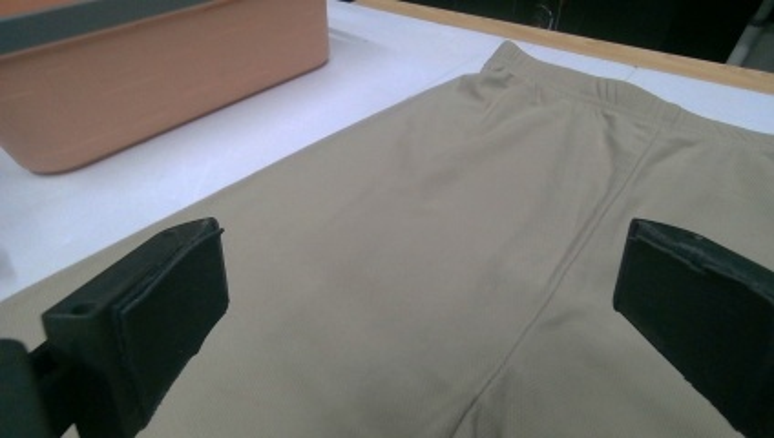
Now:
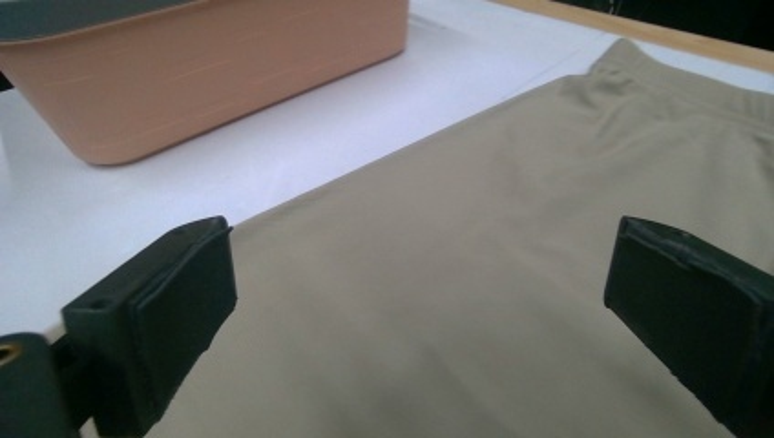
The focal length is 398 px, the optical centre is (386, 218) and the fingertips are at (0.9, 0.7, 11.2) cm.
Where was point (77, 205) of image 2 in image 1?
[22, 207]
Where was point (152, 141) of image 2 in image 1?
[91, 150]
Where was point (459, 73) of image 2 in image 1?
[373, 79]
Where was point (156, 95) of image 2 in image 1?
[92, 108]
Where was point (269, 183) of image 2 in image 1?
[198, 178]
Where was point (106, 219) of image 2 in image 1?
[50, 218]
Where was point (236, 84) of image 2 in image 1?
[168, 97]
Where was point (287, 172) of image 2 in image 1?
[215, 169]
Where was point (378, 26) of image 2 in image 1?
[301, 40]
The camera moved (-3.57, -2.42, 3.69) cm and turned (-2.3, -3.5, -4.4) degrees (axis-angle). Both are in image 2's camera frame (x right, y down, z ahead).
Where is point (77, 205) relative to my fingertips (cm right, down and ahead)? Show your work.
Match in image 1: (22, 207)
Lens distortion: small
Without the rotation = (22, 207) rotated by (2.3, 3.5, 4.4) degrees = (66, 166)
Shift in y = 166 - 205 = -39 px
Pixels from centre = 166 - 218 = -52 px
Depth = (focal length * move down - pixels from centre * move ahead) / shift = (398 * (-2.42) - (-52) * 3.69) / (-39) = (-963.16 - (-191.88)) / (-39) = -771.28 / (-39) = 19.8 cm
Right of the camera = (x - centre x) * depth / focal length = (77 - 386) * 19.8 / 398 = -15.4 cm
Down from the camera = (y - centre y) * depth / focal length = (205 - 218) * 19.8 / 398 = -0.6 cm
Offset = (right, down, depth) - fingertips = (-15.4, -0.6, 19.8) - (0.9, 0.7, 11.2) = (-16.3, -1.3, 8.6) cm
Between the fingers? no
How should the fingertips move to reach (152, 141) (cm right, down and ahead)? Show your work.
Match in image 1: (91, 150)
Lens distortion: small
Without the rotation = (91, 150) rotated by (2.3, 3.5, 4.4) degrees = (131, 116)
Shift in y = 116 - 141 = -25 px
Pixels from centre = 116 - 218 = -102 px
Depth = (focal length * move down - pixels from centre * move ahead) / shift = (398 * (-2.42) - (-102) * 3.69) / (-25) = (-963.16 - (-376.38)) / (-25) = -586.78 / (-25) = 23.5 cm
Right of the camera = (x - centre x) * depth / focal length = (152 - 386) * 23.5 / 398 = -13.8 cm
Down from the camera = (y - centre y) * depth / focal length = (141 - 218) * 23.5 / 398 = -4.5 cm
Offset = (right, down, depth) - fingertips = (-13.8, -4.5, 23.5) - (0.9, 0.7, 11.2) = (-14.7, -5.2, 12.3) cm
Between the fingers? no
